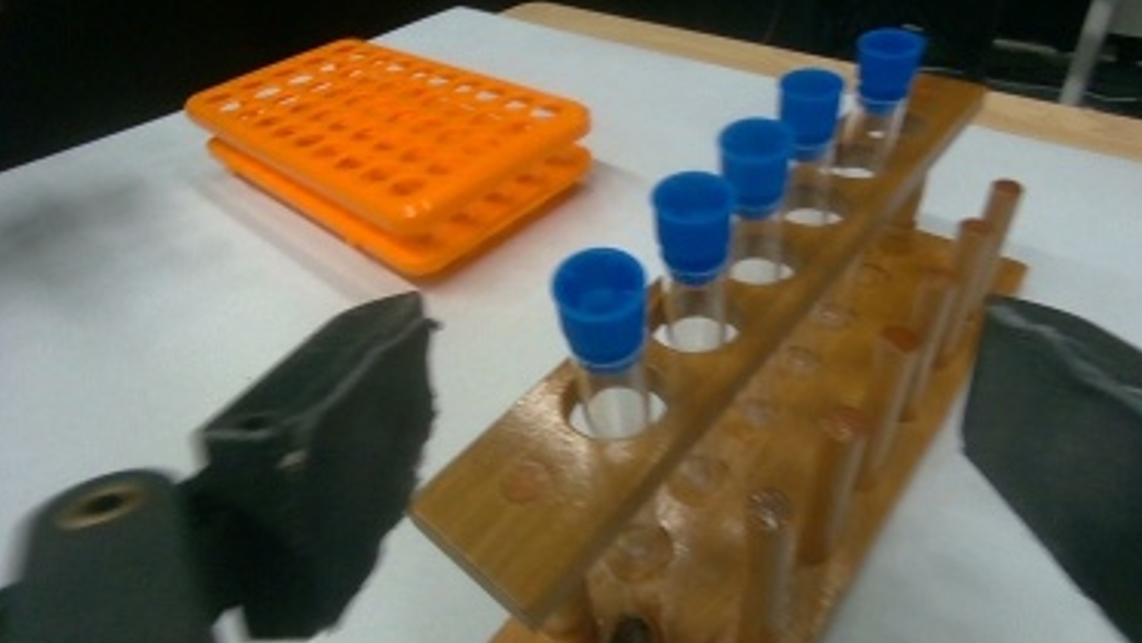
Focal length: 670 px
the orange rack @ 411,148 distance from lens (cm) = 33.2
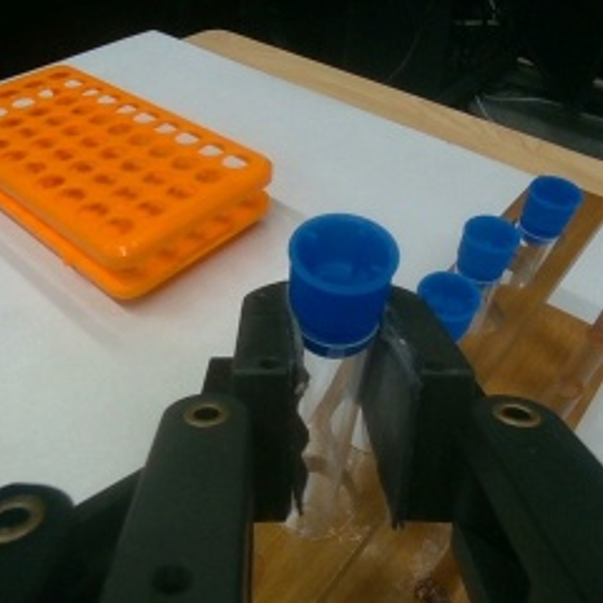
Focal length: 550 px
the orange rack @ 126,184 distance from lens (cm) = 32.2
